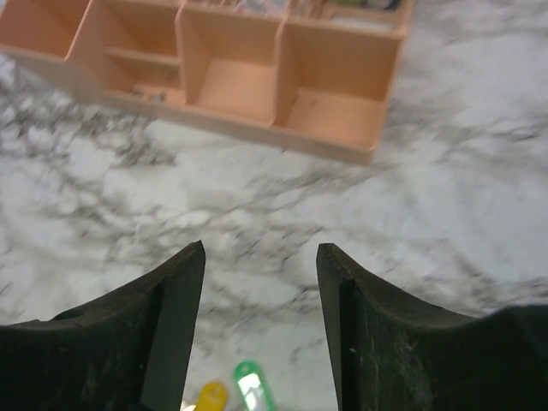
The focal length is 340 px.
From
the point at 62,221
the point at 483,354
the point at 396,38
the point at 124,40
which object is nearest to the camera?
the point at 483,354

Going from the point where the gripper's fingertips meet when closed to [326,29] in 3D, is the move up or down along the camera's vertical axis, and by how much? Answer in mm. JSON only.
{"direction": "up", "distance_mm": 137}

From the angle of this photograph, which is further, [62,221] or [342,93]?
[62,221]

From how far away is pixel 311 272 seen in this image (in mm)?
281

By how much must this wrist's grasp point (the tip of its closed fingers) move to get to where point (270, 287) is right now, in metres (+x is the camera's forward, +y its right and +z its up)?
(0.135, 0.002, -0.049)

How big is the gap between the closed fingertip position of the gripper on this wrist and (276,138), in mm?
156

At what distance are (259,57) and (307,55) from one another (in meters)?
0.048

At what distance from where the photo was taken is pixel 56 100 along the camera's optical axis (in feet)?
1.190

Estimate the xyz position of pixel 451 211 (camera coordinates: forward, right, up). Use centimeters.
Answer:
(27.0, 14.2, -0.3)

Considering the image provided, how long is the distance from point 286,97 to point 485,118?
6.60 inches

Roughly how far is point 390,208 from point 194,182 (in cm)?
17.5

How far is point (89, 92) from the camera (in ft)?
1.045

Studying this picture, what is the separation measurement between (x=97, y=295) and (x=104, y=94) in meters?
0.187

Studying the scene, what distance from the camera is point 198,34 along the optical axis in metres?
0.273

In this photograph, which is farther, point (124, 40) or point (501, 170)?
point (124, 40)

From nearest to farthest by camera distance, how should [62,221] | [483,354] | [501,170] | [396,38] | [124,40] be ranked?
[483,354]
[396,38]
[501,170]
[124,40]
[62,221]

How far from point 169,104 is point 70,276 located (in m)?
0.189

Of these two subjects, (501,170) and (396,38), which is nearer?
(396,38)

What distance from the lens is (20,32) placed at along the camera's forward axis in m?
0.295

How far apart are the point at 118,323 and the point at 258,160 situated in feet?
0.820

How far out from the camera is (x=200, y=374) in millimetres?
281

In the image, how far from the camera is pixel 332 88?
0.296 metres

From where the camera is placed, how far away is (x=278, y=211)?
29.5 cm

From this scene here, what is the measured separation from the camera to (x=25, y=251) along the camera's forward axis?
334 millimetres

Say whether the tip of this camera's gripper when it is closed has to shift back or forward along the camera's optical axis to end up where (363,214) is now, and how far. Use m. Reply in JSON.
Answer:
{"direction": "forward", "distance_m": 0.133}

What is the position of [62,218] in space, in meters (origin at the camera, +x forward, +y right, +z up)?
(0.333, -0.213, -0.012)

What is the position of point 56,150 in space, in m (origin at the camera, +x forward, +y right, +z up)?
(0.350, -0.229, 0.060)
